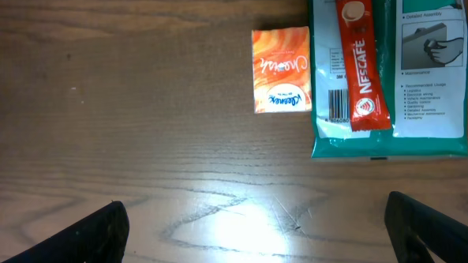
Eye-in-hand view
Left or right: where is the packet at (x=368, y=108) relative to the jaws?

right

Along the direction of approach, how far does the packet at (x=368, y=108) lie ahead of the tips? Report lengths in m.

0.140 m

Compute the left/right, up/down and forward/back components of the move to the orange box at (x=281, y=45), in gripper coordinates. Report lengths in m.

right by 0.026 m; up by 0.043 m; forward by 0.159 m

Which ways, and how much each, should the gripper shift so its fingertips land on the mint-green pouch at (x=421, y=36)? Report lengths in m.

right by 0.144 m; up by 0.051 m; forward by 0.156 m

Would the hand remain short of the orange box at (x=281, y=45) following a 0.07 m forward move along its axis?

yes

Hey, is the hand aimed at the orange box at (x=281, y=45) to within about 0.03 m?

no

